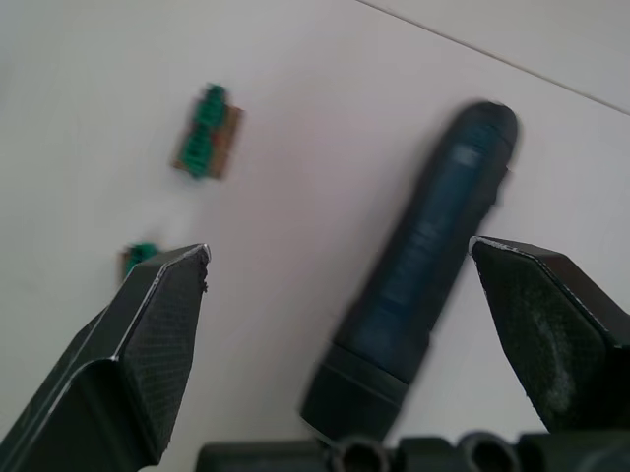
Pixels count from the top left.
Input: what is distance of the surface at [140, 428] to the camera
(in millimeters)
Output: Approximately 64 millimeters
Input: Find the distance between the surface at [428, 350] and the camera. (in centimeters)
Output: Approximately 15.0 centimeters
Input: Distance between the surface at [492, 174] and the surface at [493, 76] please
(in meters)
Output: Approximately 0.081 meters
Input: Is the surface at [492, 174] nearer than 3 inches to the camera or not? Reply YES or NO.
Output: NO
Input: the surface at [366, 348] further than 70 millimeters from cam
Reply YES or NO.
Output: YES
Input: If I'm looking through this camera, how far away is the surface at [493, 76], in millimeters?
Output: Approximately 210 millimeters
